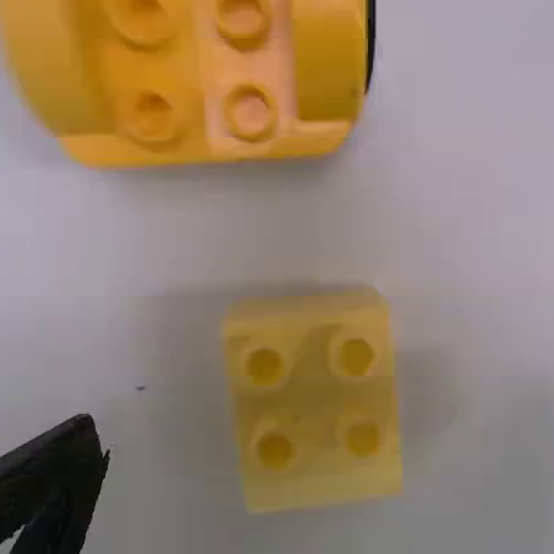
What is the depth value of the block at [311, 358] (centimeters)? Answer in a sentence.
In camera coordinates, the block at [311, 358] has a depth of 8.9 cm.

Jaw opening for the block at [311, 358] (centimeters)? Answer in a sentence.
The true width of the block at [311, 358] is 3.1 cm.

